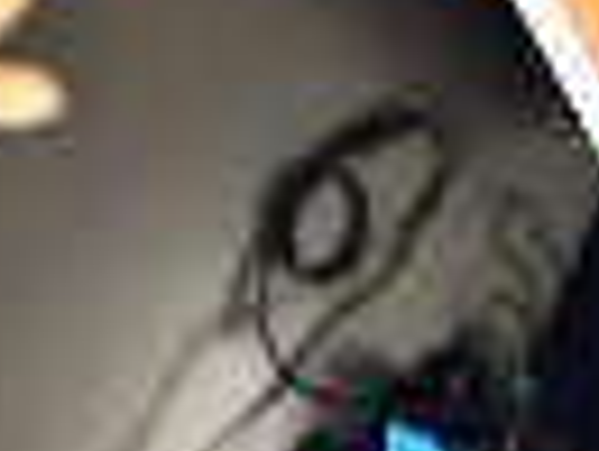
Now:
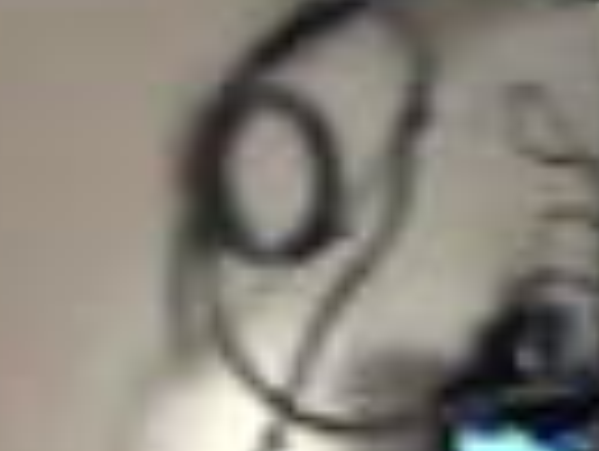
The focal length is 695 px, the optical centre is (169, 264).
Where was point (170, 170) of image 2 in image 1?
[258, 201]
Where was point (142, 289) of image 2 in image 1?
[219, 272]
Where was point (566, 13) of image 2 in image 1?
[565, 152]
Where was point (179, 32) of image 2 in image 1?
[291, 114]
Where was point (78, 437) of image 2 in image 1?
[153, 357]
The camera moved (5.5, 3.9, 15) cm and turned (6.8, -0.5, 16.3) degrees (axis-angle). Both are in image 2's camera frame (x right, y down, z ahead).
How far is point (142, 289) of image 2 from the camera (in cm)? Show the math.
Match in image 1: (219, 272)
Lens distortion: small
Without the rotation = (219, 272) rotated by (-6.8, 0.5, -16.3) degrees = (237, 339)
Disparity in x = 237 - 142 = 95 px
Pixels from centre = 237 - 169 = 68 px
Depth = (focal length * move right - pixels from centre * move ahead) / disparity = (695 * 5.5 - 68 * 15) / 95 = (3822.5 - 1020) / 95 = 2802.5 / 95 = 29.5 cm
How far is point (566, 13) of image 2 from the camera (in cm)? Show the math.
Match in image 1: (565, 152)
Lens distortion: too large to triangulate
Depth: about 45.4 cm
